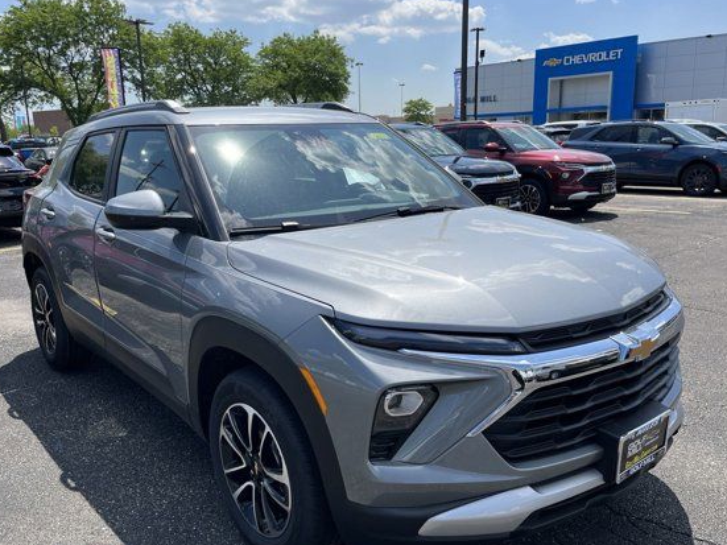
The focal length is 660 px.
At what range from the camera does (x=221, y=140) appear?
3.14 m

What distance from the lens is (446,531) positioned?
1989 mm

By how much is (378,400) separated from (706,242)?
900 centimetres

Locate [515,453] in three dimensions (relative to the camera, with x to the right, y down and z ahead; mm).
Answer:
(472, 563, 2046)

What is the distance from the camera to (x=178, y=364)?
2.92 meters

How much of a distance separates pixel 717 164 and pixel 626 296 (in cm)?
1430

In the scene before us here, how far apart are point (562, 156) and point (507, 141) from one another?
3.71 feet

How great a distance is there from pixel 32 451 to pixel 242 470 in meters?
1.61

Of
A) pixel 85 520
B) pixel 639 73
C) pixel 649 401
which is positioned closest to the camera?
pixel 649 401

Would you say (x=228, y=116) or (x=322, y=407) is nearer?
(x=322, y=407)

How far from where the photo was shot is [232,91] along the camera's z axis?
5359 cm

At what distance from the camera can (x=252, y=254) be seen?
256 centimetres

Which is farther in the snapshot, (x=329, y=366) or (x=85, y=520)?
(x=85, y=520)

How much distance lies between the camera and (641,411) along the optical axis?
93.0 inches

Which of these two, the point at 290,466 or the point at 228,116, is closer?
the point at 290,466

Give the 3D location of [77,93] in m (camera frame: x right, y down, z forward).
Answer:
(-19.27, -12.07, 43.85)

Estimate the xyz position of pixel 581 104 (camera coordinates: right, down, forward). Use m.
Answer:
(17.17, -13.22, 52.83)

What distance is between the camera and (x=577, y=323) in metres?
2.13

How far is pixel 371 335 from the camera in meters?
2.03

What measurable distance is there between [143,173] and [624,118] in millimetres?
50617

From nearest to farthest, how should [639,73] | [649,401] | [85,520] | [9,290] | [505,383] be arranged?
[505,383] < [649,401] < [85,520] < [9,290] < [639,73]

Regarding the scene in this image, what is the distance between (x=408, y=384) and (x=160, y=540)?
150cm

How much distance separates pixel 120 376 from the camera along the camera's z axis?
4626 mm
